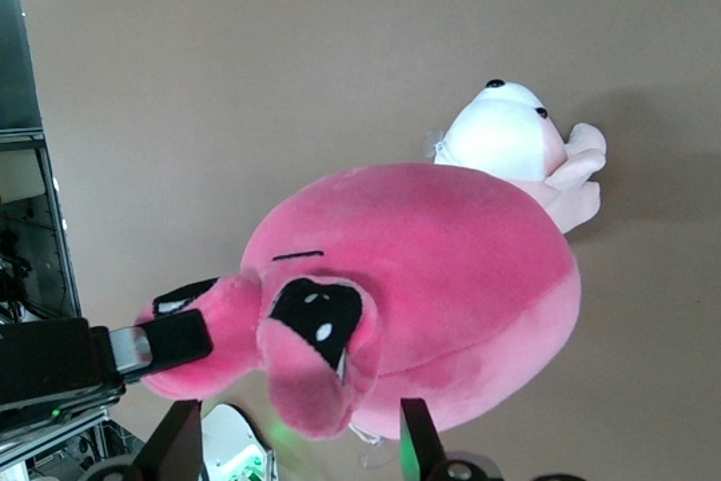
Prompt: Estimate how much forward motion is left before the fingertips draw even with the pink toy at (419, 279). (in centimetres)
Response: 6.0cm

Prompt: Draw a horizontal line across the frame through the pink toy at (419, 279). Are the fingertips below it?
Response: Yes

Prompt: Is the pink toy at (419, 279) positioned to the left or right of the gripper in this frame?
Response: Right

